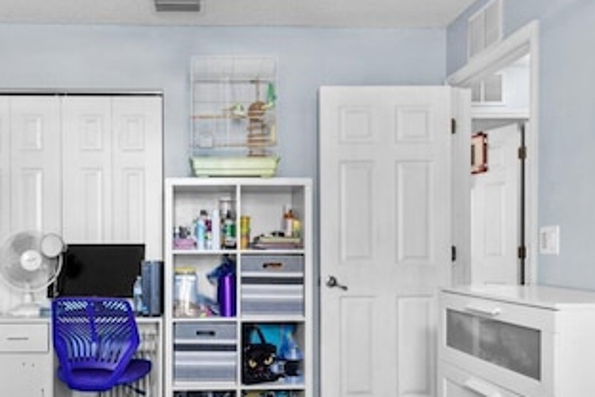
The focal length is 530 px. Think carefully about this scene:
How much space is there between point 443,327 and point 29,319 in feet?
7.22

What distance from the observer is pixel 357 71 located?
3.88 m

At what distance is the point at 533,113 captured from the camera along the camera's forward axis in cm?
293

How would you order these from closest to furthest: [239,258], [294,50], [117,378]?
[117,378] → [239,258] → [294,50]

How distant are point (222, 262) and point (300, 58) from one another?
148 centimetres

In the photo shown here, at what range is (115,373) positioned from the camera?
2.64 meters

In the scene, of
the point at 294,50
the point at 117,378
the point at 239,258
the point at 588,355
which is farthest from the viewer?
the point at 294,50

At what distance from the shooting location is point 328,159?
3599 mm

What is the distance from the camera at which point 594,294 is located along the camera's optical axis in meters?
2.22

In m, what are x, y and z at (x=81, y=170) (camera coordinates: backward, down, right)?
(-3.44, -0.19, -1.46)

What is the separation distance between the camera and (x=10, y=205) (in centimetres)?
334

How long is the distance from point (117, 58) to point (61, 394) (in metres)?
2.22

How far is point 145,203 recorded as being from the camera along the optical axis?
11.5 feet

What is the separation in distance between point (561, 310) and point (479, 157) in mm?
3430

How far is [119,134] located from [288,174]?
118 cm

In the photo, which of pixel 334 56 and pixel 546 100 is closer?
pixel 546 100

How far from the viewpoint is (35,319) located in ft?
9.20

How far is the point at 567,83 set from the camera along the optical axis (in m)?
2.71

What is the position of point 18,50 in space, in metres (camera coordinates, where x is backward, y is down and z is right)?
(-3.43, -0.98, -1.86)

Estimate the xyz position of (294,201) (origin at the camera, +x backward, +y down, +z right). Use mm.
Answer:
(-3571, 32, -42)

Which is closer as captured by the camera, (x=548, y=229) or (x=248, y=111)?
(x=548, y=229)

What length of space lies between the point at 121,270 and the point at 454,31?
106 inches

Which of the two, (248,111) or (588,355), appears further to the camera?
(248,111)
